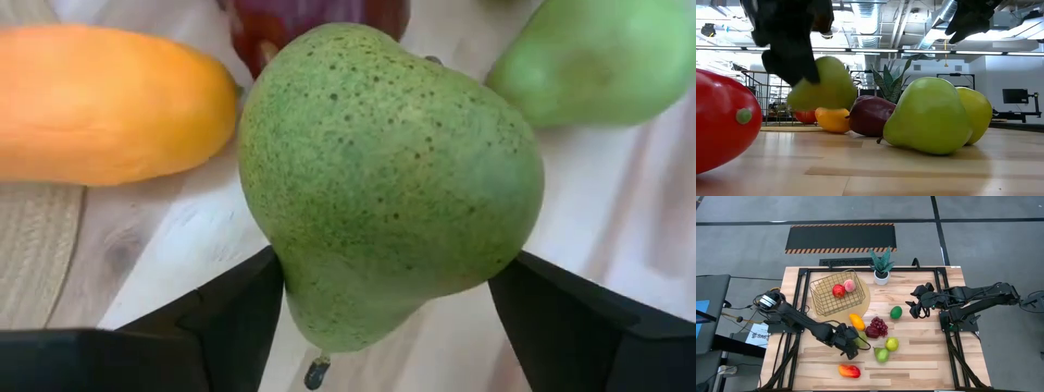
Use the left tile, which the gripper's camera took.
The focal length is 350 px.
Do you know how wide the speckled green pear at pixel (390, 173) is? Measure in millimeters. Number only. 63
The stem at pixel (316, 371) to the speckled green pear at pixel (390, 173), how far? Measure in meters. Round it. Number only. 0.13
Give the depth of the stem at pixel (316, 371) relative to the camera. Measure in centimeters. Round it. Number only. 16
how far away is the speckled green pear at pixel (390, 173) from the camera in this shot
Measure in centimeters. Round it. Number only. 6
